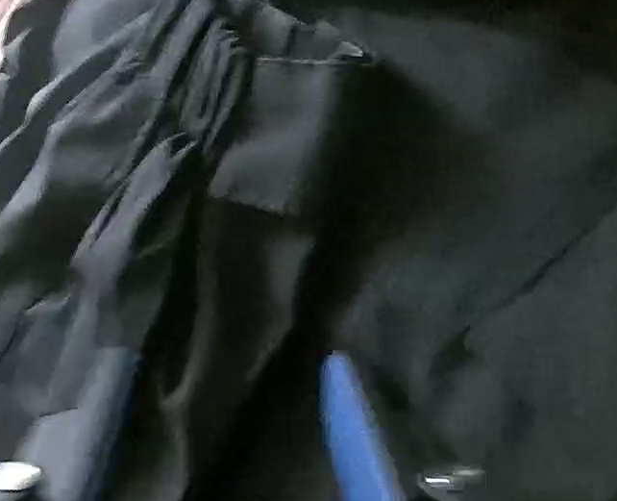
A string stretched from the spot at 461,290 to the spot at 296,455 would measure 65 mm.
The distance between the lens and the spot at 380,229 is 168 mm.
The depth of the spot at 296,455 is 167 mm.
